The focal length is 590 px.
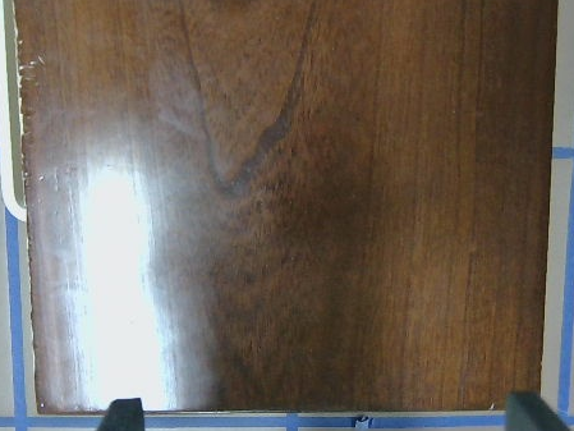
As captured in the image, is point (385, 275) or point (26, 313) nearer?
point (385, 275)

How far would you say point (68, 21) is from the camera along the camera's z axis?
0.903ft

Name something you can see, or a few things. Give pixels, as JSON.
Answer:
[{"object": "pale handle", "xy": [7, 78]}]

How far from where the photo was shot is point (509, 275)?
0.295m

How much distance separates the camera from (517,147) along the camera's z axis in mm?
287

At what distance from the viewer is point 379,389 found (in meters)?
0.304

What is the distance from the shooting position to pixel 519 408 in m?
0.139

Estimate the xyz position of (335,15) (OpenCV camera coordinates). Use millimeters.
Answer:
(23, -94, 278)

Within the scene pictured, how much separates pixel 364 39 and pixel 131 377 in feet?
0.665

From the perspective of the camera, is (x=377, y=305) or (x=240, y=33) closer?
(x=240, y=33)

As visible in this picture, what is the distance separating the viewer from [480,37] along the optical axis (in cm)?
28.0

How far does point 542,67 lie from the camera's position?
0.923 feet

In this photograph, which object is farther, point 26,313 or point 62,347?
point 26,313

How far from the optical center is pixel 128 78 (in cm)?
28.0

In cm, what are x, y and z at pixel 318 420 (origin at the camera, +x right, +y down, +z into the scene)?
(2.8, 18.1, 53.3)

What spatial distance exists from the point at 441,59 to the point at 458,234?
0.085 m

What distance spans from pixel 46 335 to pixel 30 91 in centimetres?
12.0

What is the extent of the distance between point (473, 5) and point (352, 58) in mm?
62
